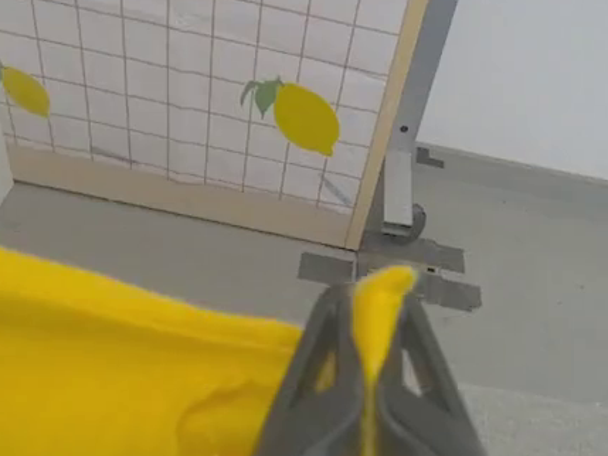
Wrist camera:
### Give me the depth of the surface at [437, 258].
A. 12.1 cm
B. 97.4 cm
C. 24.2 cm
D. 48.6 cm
B

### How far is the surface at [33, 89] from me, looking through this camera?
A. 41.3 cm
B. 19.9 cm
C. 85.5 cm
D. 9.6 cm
C

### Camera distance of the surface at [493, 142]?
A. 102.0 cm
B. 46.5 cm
A

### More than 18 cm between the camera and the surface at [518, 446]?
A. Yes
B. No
A

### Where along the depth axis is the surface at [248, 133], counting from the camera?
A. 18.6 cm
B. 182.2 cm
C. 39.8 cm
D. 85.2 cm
D

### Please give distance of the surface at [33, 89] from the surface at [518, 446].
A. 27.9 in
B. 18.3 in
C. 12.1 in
A

